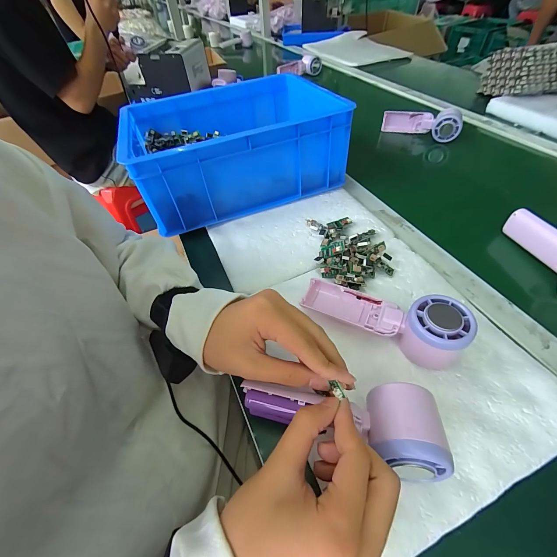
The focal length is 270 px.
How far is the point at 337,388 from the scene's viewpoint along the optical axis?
0.206m

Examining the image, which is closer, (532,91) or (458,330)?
(458,330)

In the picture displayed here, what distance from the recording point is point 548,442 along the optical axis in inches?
9.14

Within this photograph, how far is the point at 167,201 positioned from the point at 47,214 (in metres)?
0.194

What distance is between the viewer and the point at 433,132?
0.609 meters

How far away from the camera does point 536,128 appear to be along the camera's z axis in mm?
607

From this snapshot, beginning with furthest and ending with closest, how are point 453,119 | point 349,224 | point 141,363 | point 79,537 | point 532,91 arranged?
point 532,91 → point 453,119 → point 349,224 → point 141,363 → point 79,537

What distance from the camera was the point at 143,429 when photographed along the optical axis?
0.321 metres

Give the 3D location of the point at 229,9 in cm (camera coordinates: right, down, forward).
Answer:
(-30.2, -166.7, 169.1)

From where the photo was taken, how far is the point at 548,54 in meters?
0.602

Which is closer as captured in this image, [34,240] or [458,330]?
[34,240]

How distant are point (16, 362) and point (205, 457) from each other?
0.229 meters

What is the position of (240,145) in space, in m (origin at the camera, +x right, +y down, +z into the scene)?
(-0.051, -0.181, 0.371)

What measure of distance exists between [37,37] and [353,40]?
3.682ft

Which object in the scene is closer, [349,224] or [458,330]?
[458,330]

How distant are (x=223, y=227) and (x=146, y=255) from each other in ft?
0.480

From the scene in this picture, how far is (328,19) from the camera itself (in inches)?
47.74

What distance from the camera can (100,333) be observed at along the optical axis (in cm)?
25.1

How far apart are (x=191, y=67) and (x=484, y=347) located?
826mm

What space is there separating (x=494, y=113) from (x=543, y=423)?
748 mm

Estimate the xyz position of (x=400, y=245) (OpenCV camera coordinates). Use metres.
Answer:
(0.175, -0.047, 0.390)

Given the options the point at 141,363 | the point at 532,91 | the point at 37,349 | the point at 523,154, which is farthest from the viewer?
the point at 523,154

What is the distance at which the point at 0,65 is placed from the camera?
2.368ft
